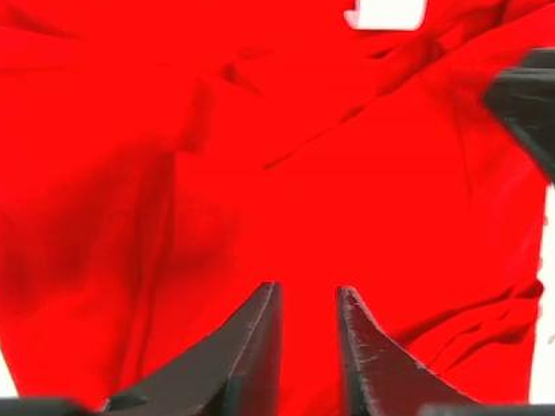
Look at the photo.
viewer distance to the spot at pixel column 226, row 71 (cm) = 18.1
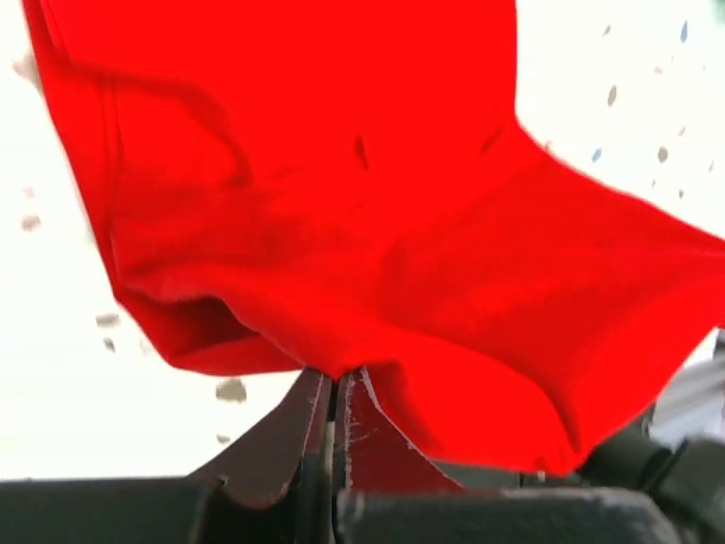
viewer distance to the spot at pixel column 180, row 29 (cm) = 23.5
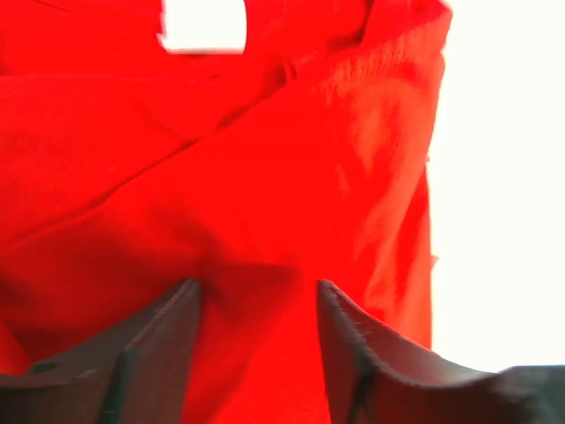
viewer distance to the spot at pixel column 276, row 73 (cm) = 14.9
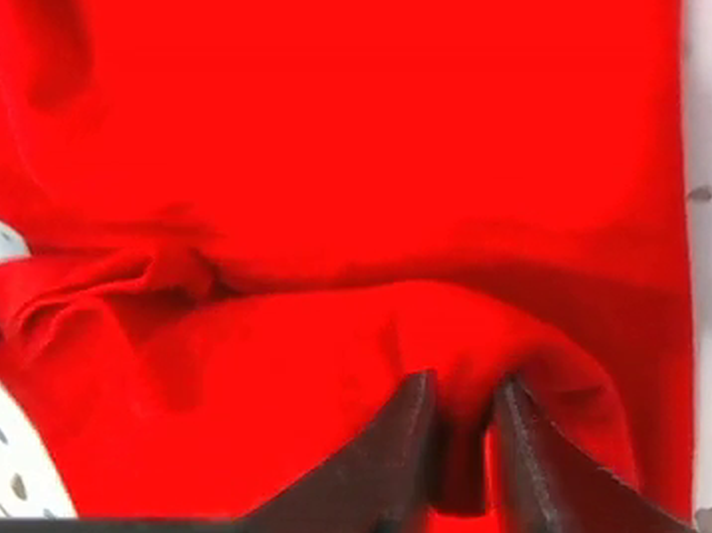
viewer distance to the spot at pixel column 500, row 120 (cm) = 16.3
